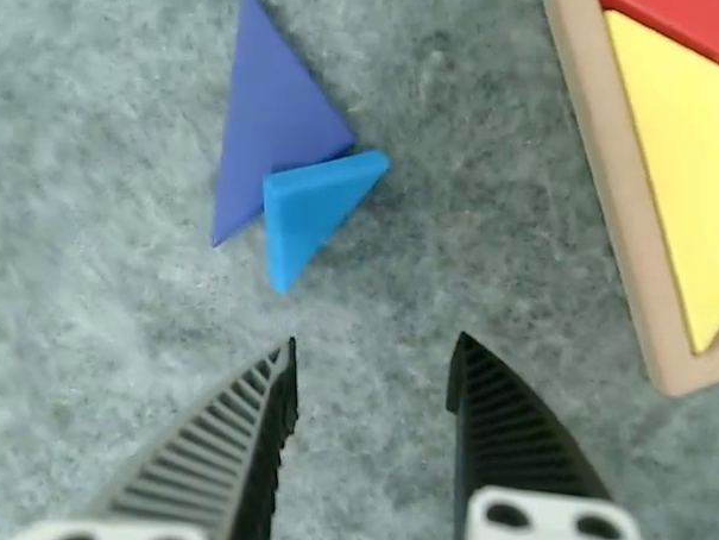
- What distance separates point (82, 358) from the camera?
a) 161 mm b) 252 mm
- a
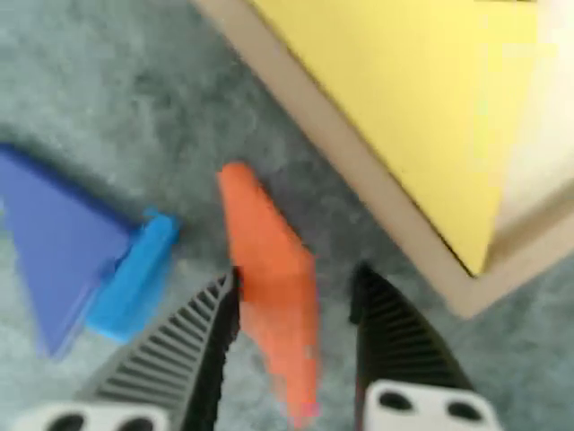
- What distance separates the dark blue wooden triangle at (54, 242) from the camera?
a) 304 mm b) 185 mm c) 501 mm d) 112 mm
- d
